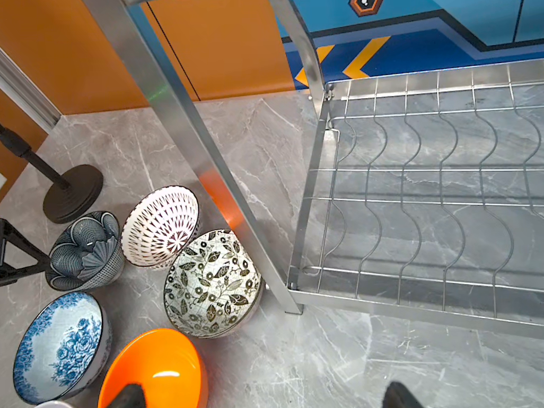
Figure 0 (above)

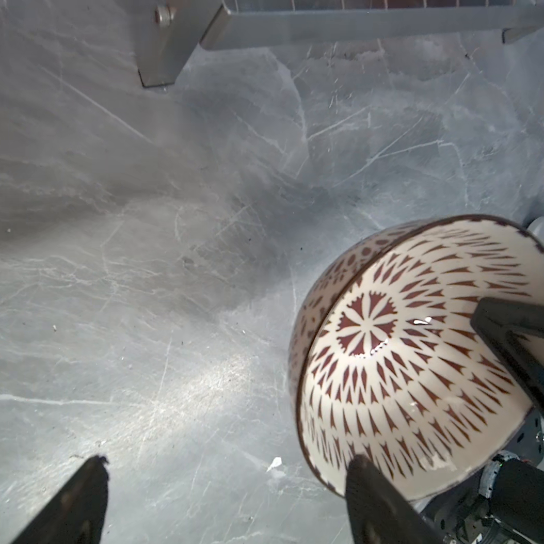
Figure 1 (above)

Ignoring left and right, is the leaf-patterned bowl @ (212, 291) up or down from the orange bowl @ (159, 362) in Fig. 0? Up
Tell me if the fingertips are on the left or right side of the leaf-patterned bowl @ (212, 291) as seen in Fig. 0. Right
